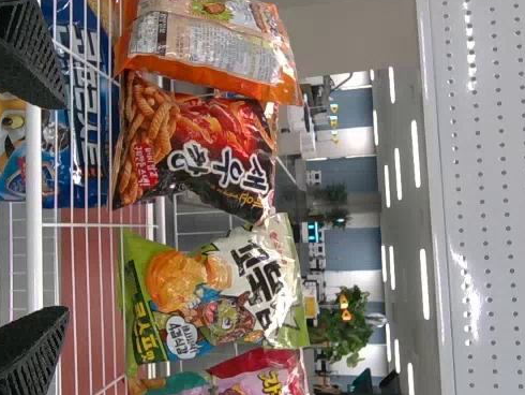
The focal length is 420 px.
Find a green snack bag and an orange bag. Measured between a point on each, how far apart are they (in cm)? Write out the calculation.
Green snack bag: pixel (235, 291), depth ~ 48.1 cm
Orange bag: pixel (195, 33), depth ~ 46.9 cm
Difference in the image plane ~ 29.2 cm
Depth difference = 48.1 - 46.9 = 1.2 cm
Distance = sqrt(difference in the image plane**2 + depth difference**2) = sqrt(29.2**2 + 1.2**2) = 29.2 cm
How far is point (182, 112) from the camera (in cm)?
46.9
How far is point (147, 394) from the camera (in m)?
0.468
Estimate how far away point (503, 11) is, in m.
0.485
